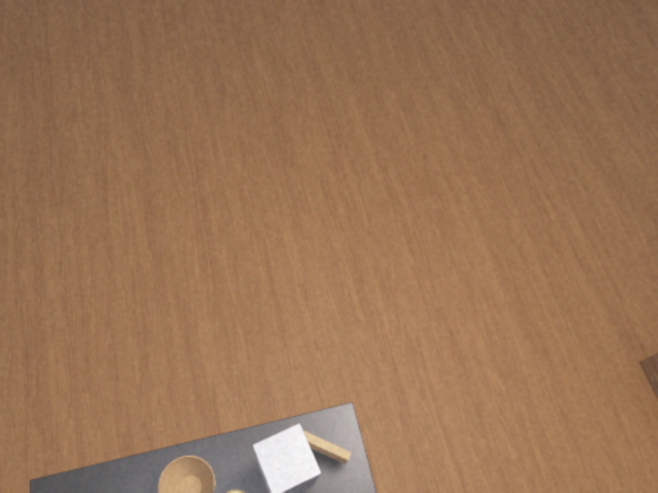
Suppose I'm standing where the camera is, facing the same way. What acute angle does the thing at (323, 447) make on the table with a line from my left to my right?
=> 23°
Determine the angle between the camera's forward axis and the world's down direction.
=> 27°
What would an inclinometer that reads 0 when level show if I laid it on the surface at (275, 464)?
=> 0°
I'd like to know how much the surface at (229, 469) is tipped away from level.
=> 0°
